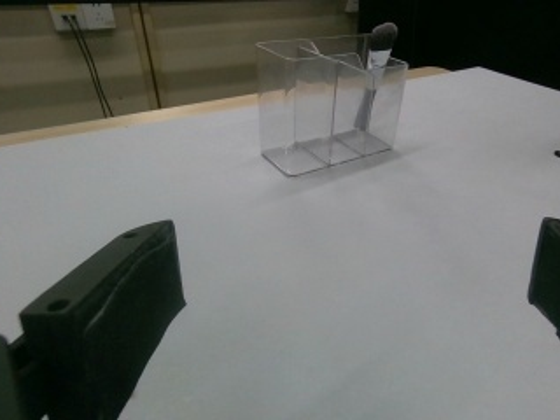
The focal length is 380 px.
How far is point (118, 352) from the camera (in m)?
0.064
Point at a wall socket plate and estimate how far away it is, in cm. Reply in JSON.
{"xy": [102, 20], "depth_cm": 120.2}
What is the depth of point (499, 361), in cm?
19.2
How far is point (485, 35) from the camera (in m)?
1.183
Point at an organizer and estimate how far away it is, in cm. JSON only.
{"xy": [328, 100], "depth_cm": 31.0}
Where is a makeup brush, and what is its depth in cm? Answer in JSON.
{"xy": [382, 37], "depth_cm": 29.7}
